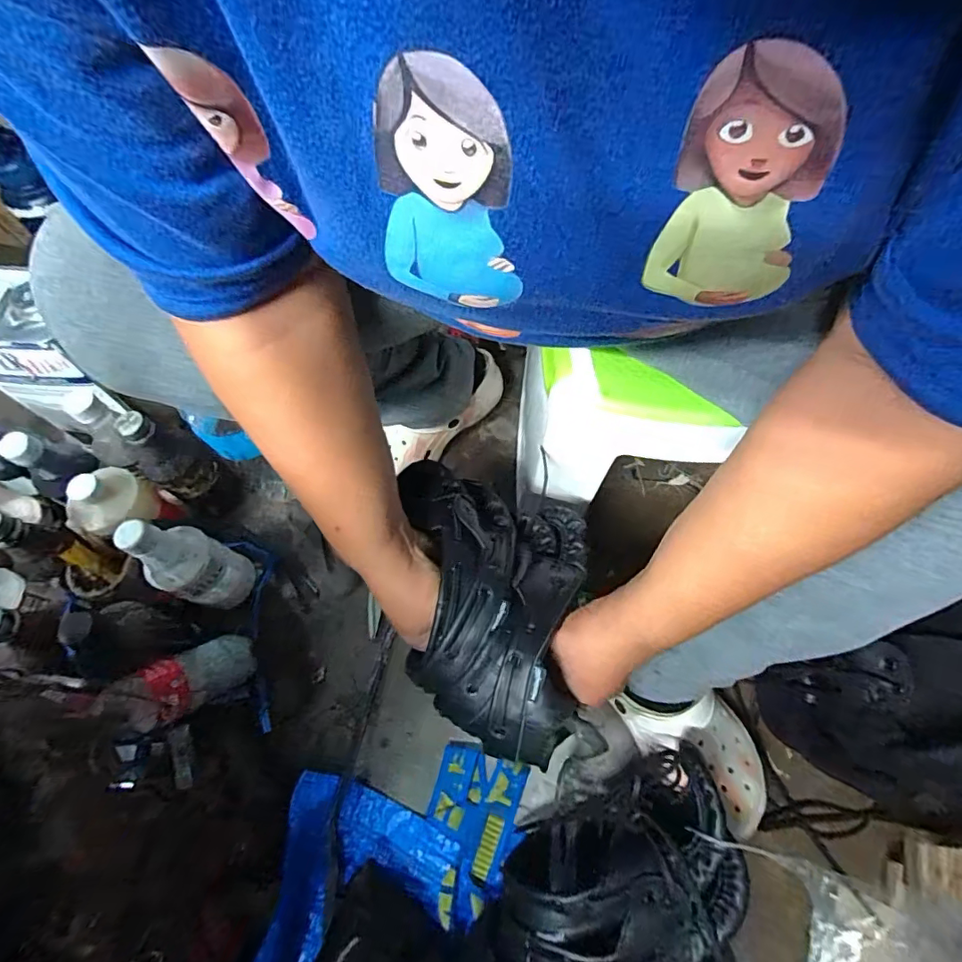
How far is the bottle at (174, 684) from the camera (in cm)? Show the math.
Endpoints: (73, 715), (248, 640)
True span ≈ 18.8 cm
Span in pixels = √((248 − 73)² + (715 − 640)²) = 190 px
Focal length ≈ 510 px
Distance from the camera = focal length × true span ÷ span in pixels = 510 × 18.8 ÷ 190 = 50.5 cm
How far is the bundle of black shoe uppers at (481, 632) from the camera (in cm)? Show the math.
Endpoints: (491, 493), (491, 755)
True span ≈ 20.9 cm
Span in pixels = 755 − 493 = 262 px
Distance from the camera = focal length × true span ÷ span in pixels = 510 × 20.9 ÷ 262 = 40.7 cm
